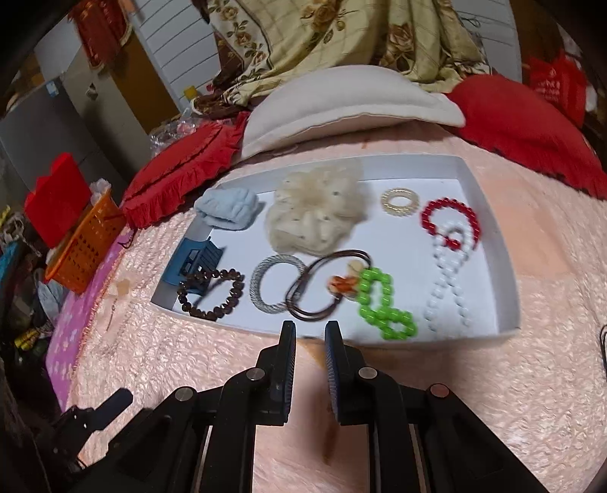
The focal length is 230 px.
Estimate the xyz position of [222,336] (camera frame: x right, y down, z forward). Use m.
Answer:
(-0.076, 0.062, 0.202)

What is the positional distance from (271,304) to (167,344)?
0.435ft

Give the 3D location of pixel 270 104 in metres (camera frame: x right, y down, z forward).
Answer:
(-0.064, -0.303, 0.349)

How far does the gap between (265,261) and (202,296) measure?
3.27 inches

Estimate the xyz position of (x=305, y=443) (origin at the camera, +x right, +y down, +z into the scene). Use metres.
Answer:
(0.000, 0.120, 0.130)

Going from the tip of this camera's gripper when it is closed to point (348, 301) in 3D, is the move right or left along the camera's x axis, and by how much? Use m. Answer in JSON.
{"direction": "right", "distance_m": 0.033}

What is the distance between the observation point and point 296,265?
0.22 m

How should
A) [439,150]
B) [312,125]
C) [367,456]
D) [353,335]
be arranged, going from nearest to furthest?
[367,456] → [353,335] → [439,150] → [312,125]

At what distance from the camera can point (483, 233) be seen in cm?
16.7

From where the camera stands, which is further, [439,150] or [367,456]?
[439,150]

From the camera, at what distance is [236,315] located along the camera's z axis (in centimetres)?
21.0

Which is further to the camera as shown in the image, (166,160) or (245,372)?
(166,160)

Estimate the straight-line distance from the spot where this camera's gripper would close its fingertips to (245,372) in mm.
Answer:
56

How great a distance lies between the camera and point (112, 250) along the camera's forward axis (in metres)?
0.45

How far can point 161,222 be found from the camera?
388 millimetres

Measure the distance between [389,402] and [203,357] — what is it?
7.28 inches

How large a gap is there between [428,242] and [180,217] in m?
0.39

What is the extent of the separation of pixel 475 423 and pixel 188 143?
54.9 cm

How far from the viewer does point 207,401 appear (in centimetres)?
6.5

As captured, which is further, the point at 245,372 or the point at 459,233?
the point at 459,233

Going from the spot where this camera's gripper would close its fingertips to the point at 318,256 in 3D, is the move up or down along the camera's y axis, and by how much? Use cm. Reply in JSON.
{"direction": "up", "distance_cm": 4.9}

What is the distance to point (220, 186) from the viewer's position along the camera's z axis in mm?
322

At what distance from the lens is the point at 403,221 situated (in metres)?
0.21

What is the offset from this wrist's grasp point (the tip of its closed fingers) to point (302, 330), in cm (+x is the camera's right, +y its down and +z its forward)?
(-0.4, 1.1, 5.0)

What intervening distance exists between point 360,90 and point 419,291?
1.007 feet

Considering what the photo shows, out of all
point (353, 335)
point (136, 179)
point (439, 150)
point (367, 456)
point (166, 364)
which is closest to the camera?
point (367, 456)

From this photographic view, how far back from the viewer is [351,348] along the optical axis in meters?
0.10
